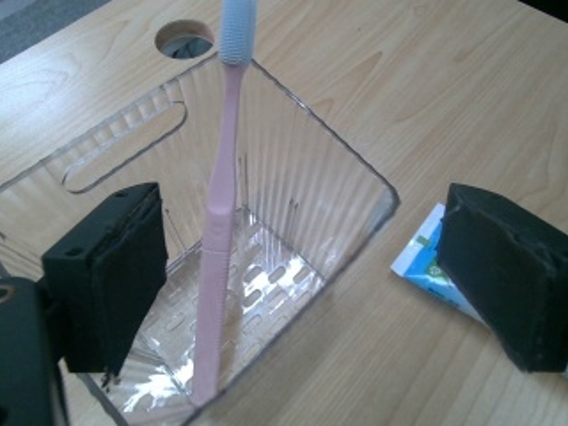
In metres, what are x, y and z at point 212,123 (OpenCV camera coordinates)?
(-0.032, -0.040, 0.171)

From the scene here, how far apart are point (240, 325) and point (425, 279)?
107 millimetres

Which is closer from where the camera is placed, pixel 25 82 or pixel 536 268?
pixel 536 268

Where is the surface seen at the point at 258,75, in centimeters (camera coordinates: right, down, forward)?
(-1.0, -5.3, 14.8)

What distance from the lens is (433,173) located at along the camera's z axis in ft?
0.877

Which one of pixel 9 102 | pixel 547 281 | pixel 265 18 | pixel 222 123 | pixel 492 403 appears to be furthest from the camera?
pixel 265 18

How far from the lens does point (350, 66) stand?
1.027ft

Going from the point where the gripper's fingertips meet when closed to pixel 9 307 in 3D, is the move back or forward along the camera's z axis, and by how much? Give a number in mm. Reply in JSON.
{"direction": "back", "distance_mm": 47}

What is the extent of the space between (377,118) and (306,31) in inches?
4.25

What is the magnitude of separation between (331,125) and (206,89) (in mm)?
146

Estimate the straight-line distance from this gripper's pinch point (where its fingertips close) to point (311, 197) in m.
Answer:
0.072

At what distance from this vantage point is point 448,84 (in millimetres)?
309

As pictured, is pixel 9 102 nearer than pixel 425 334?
No

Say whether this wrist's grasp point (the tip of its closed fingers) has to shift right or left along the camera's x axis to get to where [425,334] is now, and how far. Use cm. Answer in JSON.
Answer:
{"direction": "right", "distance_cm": 7.1}

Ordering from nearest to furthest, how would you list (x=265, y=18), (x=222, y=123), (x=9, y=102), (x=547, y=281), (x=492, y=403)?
(x=547, y=281)
(x=222, y=123)
(x=492, y=403)
(x=9, y=102)
(x=265, y=18)

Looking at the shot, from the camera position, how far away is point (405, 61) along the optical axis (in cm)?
31.9

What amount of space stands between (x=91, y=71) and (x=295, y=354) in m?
0.259

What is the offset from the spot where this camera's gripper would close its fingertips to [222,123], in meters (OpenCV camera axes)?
(-0.033, -0.038, 0.041)

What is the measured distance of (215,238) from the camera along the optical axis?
0.160m

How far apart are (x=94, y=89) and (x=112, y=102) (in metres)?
0.020

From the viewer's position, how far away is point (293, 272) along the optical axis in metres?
0.227

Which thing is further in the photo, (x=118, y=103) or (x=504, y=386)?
(x=118, y=103)

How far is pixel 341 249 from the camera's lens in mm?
190

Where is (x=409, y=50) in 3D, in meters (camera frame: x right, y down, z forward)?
(0.106, -0.137, 0.326)

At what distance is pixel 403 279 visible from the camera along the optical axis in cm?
23.1

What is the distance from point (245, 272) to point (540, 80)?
289mm

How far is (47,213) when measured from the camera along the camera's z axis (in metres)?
0.134
